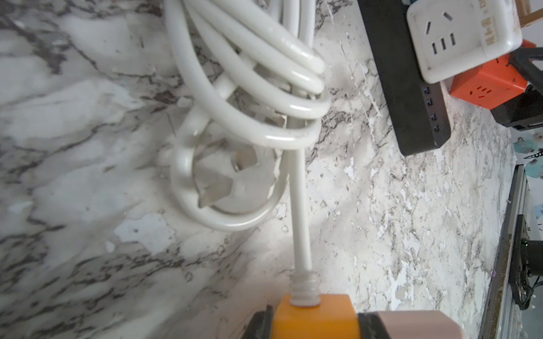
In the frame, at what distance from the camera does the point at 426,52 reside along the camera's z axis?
0.187 m

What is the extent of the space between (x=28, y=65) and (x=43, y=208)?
4.0cm

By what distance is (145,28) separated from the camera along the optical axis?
11.0 centimetres

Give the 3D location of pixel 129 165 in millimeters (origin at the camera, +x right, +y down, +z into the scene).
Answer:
(-48, -1, 100)

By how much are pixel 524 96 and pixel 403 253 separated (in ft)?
0.913

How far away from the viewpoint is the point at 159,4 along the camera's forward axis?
11.4cm

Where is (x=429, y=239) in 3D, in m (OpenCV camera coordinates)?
(0.151, 0.063, 0.224)

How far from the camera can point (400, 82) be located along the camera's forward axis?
20.2 centimetres

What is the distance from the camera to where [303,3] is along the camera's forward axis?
9.9 cm

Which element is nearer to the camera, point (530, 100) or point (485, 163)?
point (530, 100)

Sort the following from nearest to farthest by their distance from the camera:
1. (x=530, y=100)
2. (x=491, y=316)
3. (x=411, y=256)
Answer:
(x=411, y=256), (x=530, y=100), (x=491, y=316)

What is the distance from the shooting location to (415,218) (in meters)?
0.214

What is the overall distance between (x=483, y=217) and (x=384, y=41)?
302mm

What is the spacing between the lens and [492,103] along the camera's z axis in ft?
0.942

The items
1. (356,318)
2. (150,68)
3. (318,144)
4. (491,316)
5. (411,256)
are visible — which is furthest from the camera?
(491,316)

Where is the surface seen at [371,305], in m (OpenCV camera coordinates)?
(0.068, 0.087, 0.164)

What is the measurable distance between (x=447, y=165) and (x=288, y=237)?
0.780ft

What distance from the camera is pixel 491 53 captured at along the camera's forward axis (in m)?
0.157

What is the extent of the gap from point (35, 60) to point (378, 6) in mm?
212

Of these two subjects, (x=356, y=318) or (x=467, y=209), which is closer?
(x=356, y=318)

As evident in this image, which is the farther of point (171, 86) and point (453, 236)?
point (453, 236)

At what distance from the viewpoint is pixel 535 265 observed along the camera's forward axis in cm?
38.2

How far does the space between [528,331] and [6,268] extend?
679 mm
